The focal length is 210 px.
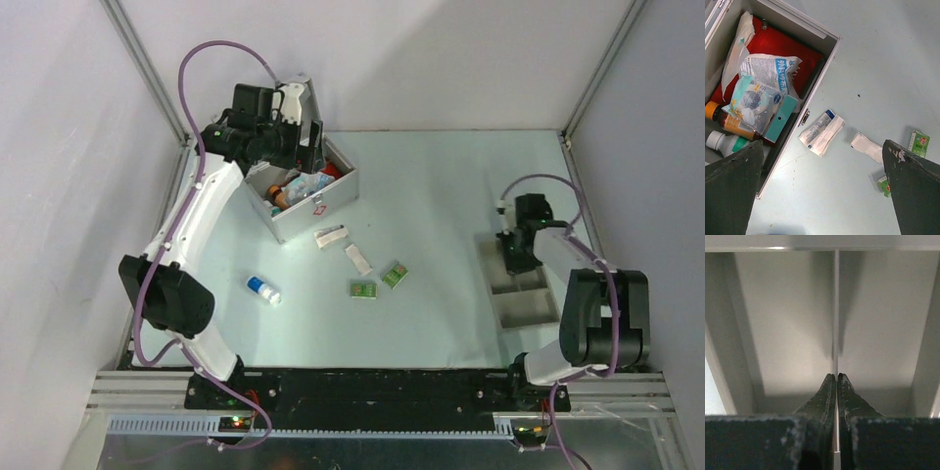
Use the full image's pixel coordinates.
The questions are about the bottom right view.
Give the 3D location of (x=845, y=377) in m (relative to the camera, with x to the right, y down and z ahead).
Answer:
(0.015, 0.016, 0.131)

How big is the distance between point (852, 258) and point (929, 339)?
7.5cm

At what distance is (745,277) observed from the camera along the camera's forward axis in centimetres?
13.1

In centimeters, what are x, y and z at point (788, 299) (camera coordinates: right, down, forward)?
(-2.2, -3.4, 13.8)

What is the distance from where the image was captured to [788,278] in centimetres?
13.1

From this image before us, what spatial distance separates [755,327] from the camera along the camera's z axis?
147 mm

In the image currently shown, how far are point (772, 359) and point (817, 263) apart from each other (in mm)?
75

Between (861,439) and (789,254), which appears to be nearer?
(861,439)

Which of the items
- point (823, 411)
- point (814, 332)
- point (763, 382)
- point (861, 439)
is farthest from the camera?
point (763, 382)

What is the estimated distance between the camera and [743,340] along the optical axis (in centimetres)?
15.1

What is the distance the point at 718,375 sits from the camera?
132mm

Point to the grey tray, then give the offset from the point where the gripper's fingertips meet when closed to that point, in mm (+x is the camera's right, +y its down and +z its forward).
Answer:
(716,308), offset (-71, -43, -24)

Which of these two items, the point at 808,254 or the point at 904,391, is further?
the point at 904,391

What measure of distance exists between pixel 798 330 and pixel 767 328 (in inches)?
0.82

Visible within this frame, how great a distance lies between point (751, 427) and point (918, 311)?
0.137 metres

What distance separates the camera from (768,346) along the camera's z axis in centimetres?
15.4

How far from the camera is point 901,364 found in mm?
160

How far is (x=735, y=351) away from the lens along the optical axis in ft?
0.472
